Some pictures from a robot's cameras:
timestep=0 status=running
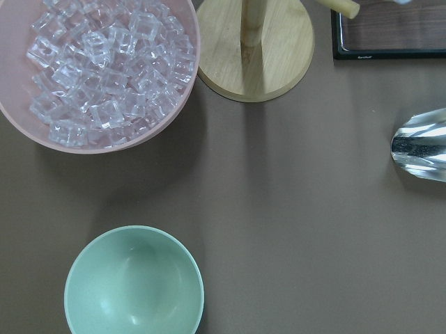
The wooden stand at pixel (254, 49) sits 0.383 metres from the camera.
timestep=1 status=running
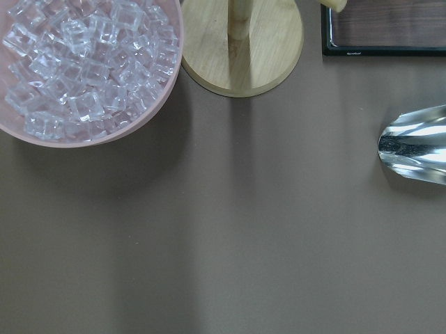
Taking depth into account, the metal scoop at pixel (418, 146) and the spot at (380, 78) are 0.092 metres apart.
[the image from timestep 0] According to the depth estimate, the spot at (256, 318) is 0.364 metres from the camera.
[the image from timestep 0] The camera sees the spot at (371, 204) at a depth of 0.375 metres.
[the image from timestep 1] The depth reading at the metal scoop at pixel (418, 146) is 0.361 metres.
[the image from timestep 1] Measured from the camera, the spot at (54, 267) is 0.358 metres away.
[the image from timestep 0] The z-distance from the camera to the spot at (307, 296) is 0.366 metres.
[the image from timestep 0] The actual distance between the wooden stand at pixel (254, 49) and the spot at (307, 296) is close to 0.293 metres.
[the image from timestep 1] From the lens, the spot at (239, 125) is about 0.376 metres away.
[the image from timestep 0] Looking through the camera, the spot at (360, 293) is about 0.365 metres away.
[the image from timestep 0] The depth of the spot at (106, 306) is 0.353 metres.
